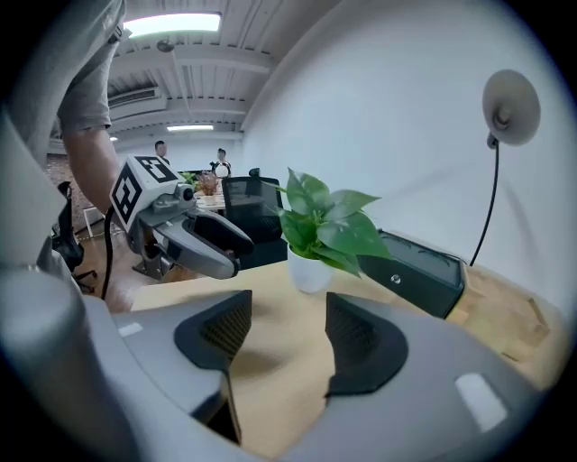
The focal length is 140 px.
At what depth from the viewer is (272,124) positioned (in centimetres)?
175.3

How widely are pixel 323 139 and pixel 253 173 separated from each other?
183.7 centimetres

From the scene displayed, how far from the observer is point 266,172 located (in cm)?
218.0

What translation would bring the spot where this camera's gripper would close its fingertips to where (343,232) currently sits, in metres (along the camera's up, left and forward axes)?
(0.047, -0.070, 0.046)

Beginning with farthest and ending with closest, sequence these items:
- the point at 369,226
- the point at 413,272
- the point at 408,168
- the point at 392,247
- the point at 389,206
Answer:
the point at 389,206
the point at 408,168
the point at 392,247
the point at 413,272
the point at 369,226

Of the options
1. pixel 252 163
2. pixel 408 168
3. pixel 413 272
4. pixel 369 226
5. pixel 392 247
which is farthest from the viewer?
pixel 252 163

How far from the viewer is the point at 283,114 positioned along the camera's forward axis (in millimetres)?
1454

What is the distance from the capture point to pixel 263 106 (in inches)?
78.03

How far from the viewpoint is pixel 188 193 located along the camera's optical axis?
0.163 m

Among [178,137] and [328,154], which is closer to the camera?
[328,154]

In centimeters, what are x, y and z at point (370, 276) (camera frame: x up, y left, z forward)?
(-11.2, -18.6, 27.4)

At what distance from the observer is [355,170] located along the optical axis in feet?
2.621

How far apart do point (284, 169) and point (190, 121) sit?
13.716ft

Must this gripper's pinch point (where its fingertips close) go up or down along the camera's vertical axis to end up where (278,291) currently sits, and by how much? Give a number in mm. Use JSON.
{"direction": "down", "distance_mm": 70}

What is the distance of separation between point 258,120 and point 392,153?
275.7 cm

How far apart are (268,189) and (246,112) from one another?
3.075 meters

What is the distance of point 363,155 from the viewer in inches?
28.38

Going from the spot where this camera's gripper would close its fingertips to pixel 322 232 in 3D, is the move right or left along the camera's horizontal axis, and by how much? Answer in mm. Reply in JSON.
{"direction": "right", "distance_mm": 47}

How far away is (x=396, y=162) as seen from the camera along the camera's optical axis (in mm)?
563

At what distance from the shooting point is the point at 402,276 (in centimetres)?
21.1

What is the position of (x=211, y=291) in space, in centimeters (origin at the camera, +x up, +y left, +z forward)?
(-12.3, 15.1, 22.8)

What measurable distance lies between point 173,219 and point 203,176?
1017mm

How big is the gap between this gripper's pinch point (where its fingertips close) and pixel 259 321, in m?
0.127

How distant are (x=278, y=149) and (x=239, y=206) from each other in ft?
3.975

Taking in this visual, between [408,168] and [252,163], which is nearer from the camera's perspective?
[408,168]

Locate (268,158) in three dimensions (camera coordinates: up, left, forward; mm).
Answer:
(1119, 344, 2050)

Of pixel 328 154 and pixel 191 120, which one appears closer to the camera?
pixel 328 154
